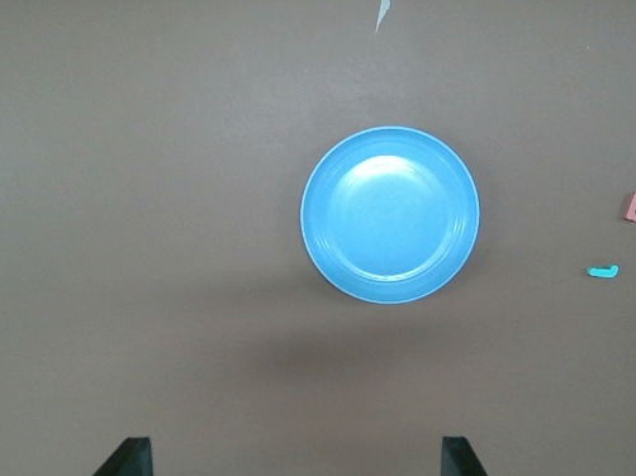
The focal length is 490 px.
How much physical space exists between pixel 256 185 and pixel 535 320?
366 mm

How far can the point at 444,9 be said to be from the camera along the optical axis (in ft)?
1.778

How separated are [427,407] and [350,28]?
45.1cm

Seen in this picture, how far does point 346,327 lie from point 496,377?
0.193 metres

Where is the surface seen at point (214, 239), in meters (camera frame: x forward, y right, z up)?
(0.579, -0.121, -0.003)

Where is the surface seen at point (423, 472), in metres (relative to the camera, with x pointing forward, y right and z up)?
(0.600, 0.133, -0.297)

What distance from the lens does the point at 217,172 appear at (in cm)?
57.1

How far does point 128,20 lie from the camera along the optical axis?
55.6 centimetres

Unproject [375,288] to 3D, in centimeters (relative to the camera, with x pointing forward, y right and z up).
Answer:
(56.1, 6.6, -5.8)

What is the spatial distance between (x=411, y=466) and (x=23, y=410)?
493 millimetres

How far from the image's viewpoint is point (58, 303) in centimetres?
59.4

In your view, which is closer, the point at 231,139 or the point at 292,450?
the point at 231,139

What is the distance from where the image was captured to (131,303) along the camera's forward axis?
0.591 meters

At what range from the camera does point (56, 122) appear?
0.571m

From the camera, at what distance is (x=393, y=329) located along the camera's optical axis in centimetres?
58.2

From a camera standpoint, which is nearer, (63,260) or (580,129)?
(580,129)

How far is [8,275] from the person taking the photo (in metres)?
0.592

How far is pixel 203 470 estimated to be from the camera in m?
0.610

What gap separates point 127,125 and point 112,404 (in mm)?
339

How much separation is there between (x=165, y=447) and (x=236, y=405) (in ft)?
0.356

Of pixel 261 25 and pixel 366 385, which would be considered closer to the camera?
pixel 261 25
